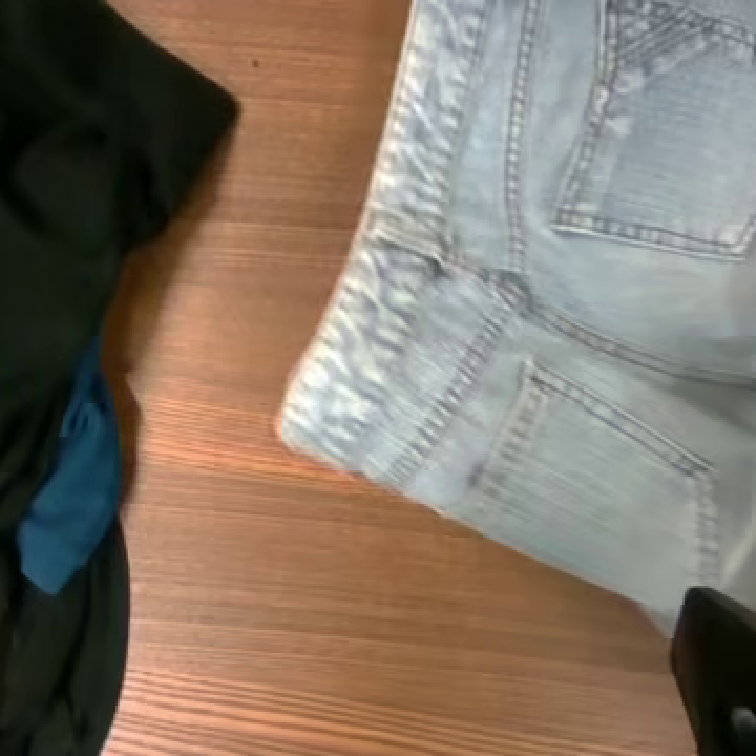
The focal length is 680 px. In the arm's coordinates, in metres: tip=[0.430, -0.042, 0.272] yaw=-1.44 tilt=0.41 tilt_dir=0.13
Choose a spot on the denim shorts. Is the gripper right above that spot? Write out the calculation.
Denim shorts: pixel (673, 213)
Spot straight below the gripper: (349, 419)
Error right in the picture: about 0.163 m
Error up in the picture: about 0.108 m
Picture right, in the arm's axes = (cos(yaw), sin(yaw)) = (cos(-1.44), sin(-1.44)) = (0.130, -0.991)
Picture up, in the arm's axes = (-sin(yaw), cos(yaw)) = (0.991, 0.130)
Move = error right * picture right + error up * picture up = 0.163 * (0.130, -0.991) + 0.108 * (0.991, 0.130) = (0.128, -0.147) m
New position = tip + move = (0.430, -0.042) + (0.128, -0.147) = (0.558, -0.189) m
Length of the move = sqrt(0.128^2 + (-0.147)^2) = 0.195 m
Lined up (within 0.02 m)? 0.195 >= 0.02, so no
